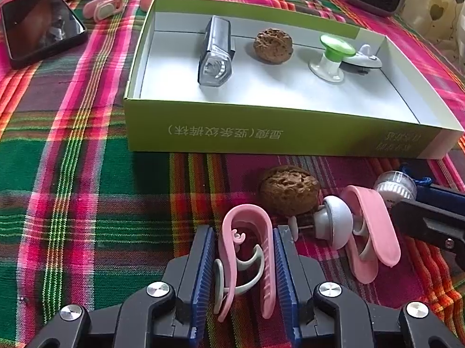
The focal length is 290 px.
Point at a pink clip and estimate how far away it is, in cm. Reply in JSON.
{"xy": [247, 241], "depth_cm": 12.3}
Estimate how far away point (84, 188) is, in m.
0.131
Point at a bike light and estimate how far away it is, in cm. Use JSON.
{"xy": [214, 53], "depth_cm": 17.7}
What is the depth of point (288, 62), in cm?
24.2
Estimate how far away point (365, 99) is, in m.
0.233
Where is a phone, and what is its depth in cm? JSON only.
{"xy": [43, 25], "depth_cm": 20.3}
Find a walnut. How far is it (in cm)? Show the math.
Position in the image: (289, 189)
Endpoints: (258, 186), (318, 194)
Size in pixels = √((318 − 258)² + (194 − 186)²) = 61 px
Real size ≈ 2.8 cm
Distance from the camera = focal length × real size ÷ size in pixels = 290 × 2.8 ÷ 61 = 13.3 cm
